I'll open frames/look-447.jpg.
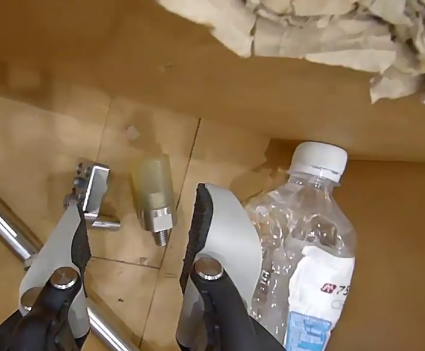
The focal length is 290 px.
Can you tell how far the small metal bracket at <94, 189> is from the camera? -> 6.2 inches
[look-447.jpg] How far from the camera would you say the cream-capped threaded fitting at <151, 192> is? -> 6.7 inches
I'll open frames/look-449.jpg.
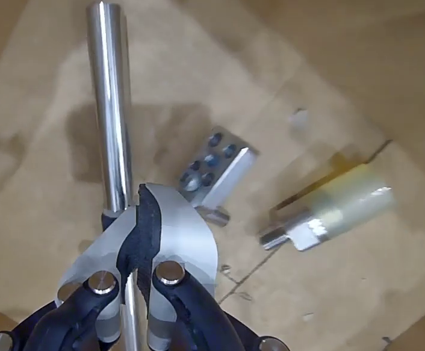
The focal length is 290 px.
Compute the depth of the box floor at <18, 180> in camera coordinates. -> 5.3 inches
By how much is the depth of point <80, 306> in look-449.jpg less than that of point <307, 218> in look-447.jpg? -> 4.7 inches
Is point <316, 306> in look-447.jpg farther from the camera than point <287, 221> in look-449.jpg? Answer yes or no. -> yes
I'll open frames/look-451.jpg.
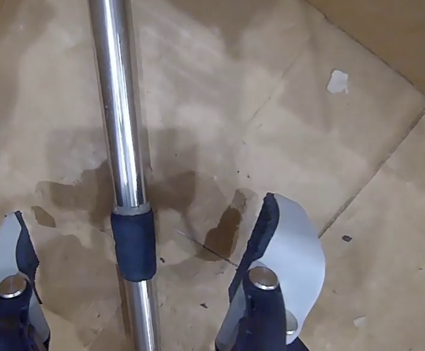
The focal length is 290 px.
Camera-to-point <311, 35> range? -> 5.8 inches
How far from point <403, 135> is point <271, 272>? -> 4.7 inches
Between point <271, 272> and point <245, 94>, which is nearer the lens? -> point <271, 272>
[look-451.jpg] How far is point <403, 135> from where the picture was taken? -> 6.4 inches
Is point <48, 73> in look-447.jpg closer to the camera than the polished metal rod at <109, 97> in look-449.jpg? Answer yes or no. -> no
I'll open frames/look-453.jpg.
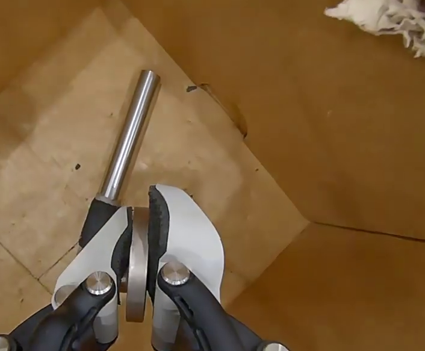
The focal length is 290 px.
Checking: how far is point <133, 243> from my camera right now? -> 4.0 inches
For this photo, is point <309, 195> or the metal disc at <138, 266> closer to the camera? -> the metal disc at <138, 266>
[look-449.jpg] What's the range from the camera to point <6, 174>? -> 5.2 inches
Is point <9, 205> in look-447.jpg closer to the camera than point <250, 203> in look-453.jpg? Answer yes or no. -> yes
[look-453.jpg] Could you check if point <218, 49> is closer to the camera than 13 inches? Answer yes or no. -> yes
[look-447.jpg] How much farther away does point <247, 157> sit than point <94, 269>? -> 1.2 inches
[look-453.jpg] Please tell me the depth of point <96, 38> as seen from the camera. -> 7.6 inches
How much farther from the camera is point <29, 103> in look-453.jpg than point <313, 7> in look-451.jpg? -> 1.2 inches
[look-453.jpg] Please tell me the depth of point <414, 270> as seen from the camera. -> 5.9 inches
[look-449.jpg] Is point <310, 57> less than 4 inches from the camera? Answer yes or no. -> no
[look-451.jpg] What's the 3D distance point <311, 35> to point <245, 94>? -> 1.6 inches
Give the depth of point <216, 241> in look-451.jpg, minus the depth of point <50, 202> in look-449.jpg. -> 0.8 inches
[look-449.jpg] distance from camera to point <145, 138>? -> 5.5 inches
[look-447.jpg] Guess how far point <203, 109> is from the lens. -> 6.9 inches
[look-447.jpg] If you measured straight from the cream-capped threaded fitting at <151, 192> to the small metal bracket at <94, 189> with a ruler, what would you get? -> 1.3 inches
